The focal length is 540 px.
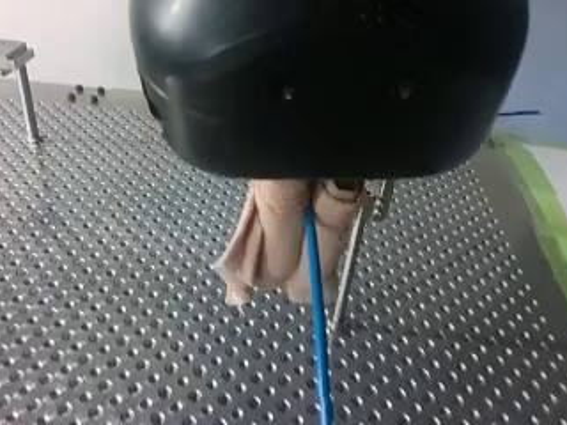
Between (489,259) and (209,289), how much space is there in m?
0.267

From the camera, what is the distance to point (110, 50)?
43.64 inches

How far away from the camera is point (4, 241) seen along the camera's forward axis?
0.465 metres

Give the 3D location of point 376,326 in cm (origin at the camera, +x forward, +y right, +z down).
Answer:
(42.9, 7.4, 9.1)

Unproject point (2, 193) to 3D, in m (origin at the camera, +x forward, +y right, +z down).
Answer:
(0.520, -0.274, -0.018)

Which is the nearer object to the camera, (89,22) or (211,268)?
(211,268)

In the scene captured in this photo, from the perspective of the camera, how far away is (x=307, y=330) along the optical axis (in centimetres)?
41.8

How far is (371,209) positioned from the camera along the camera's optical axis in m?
0.345

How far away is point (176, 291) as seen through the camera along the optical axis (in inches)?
17.21

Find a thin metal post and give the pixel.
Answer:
(346,273)

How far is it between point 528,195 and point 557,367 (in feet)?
0.846

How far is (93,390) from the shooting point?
0.357 meters

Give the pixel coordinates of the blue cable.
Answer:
(318, 353)

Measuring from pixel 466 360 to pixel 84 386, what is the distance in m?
0.279

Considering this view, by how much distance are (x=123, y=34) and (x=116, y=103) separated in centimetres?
46.2

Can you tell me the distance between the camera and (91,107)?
2.256 ft

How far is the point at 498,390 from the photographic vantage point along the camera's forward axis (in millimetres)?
392

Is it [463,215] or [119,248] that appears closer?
[119,248]

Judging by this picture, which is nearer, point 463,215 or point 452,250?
point 452,250
